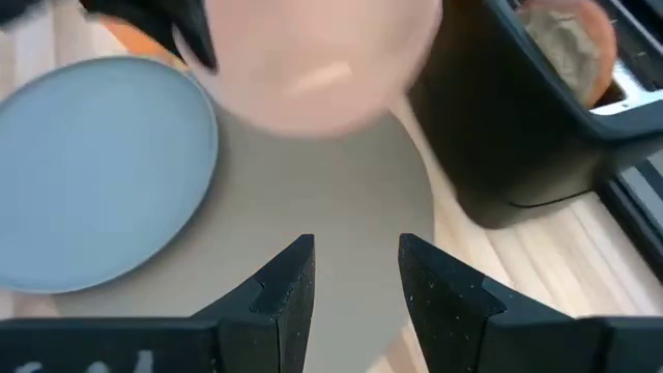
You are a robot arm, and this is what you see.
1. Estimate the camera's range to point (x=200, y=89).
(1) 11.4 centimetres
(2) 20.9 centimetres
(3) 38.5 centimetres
3
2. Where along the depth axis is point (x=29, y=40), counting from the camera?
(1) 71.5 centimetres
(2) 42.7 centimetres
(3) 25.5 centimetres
2
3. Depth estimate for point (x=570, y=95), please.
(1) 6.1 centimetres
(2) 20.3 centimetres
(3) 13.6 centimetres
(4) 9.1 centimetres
2
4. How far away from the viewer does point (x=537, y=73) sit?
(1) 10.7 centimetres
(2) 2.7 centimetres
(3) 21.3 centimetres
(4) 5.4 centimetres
3
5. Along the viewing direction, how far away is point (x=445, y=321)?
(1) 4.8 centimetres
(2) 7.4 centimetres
2
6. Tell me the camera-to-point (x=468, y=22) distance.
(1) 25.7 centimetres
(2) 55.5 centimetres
1
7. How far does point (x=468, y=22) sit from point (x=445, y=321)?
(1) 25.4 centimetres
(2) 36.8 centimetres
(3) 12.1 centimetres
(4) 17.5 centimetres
1
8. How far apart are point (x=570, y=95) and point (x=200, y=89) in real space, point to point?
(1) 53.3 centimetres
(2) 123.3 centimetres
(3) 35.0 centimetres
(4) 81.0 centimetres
3
